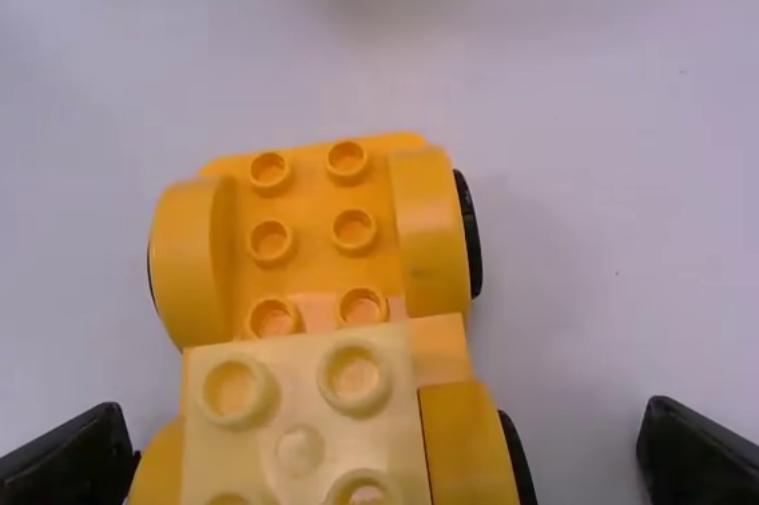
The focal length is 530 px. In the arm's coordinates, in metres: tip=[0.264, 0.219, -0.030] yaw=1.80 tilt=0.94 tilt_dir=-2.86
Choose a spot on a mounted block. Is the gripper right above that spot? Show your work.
Mounted block: at (298, 448)
Where the gripper would land: (384, 430)
Offset right in the image ≈ -0.009 m
Offset up in the image ≈ -0.006 m
Image right, in the arm's axes = (cos(yaw), sin(yaw)) = (cos(1.80), sin(1.80)) = (-0.227, 0.974)
Image up, in the arm's axes = (-sin(yaw), cos(yaw)) = (-0.974, -0.227)
Move = offset right × image right + offset up × image up = -0.009 × (-0.227, 0.974) + (-0.006) × (-0.974, -0.227) = (0.008, -0.007) m
Target = tip + move = (0.264, 0.219) + (0.008, -0.007) = (0.272, 0.212) m
Distance to move = √(0.008² + (-0.007)²) = 0.011 m
Lined up (within 0.02 m)? 0.011 < 0.02, so yes
